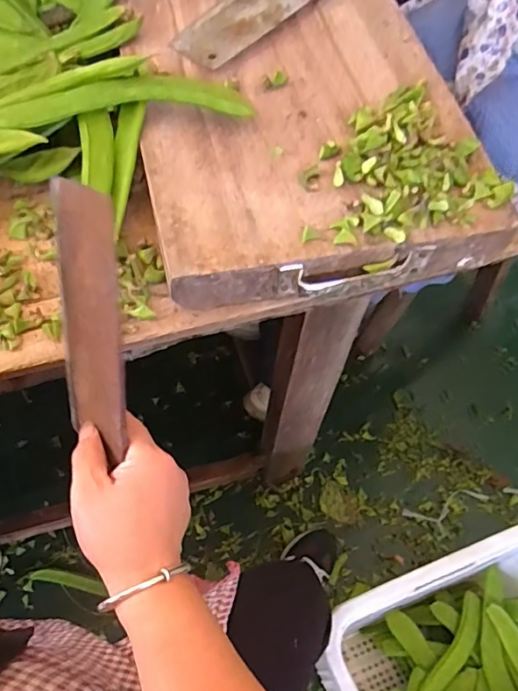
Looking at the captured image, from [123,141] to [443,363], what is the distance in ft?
3.555

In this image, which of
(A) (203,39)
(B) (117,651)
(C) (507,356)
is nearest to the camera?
(B) (117,651)

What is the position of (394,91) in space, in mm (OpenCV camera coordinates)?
(130, -243, 644)

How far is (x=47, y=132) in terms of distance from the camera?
1.879ft

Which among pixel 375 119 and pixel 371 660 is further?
pixel 371 660

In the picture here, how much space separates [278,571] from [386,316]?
31.94 inches

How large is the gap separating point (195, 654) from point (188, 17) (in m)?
0.687

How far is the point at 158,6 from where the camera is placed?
2.368 feet

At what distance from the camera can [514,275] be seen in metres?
1.641

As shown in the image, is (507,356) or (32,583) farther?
(507,356)

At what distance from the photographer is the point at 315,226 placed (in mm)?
515

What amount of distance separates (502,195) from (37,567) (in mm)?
979

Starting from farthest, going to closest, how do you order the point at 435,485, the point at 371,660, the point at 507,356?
the point at 507,356
the point at 435,485
the point at 371,660

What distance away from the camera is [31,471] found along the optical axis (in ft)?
3.619

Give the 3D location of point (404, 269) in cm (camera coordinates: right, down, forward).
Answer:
(12.6, -5.8, 53.6)

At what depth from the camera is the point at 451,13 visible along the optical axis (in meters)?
0.900

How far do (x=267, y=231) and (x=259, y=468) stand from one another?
672 millimetres

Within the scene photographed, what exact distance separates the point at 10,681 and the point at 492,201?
554mm

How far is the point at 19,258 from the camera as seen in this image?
1.743ft

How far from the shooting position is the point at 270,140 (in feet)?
1.956

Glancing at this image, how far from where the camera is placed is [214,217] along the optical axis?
1.700 ft

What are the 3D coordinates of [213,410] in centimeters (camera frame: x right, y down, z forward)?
(-11.2, 16.5, 123.7)

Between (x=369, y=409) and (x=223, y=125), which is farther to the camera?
(x=369, y=409)
